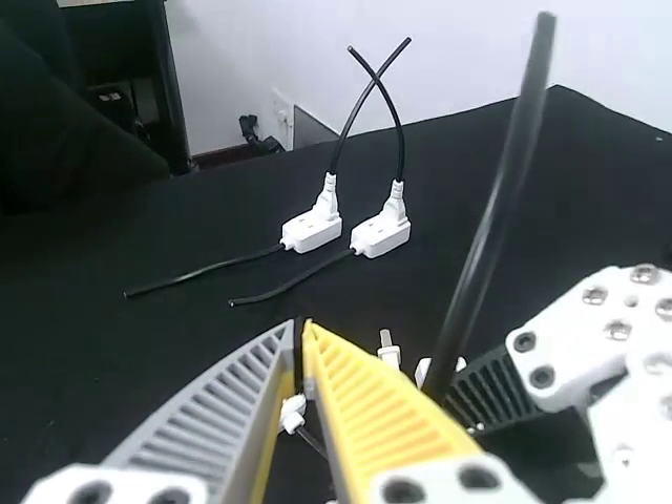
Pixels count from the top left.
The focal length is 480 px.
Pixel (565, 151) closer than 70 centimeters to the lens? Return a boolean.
true
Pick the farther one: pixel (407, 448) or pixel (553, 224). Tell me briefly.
Pixel (553, 224) sits farther back.
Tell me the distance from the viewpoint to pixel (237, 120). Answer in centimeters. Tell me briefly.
Close to 144.0 centimeters.
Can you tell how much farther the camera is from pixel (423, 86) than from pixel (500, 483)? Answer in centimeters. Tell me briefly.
Approximately 81.4 centimeters.
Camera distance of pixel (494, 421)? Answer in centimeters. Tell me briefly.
11.5 centimeters or so.
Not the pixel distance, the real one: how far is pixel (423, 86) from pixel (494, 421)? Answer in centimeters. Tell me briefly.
Just about 85.0 centimeters.
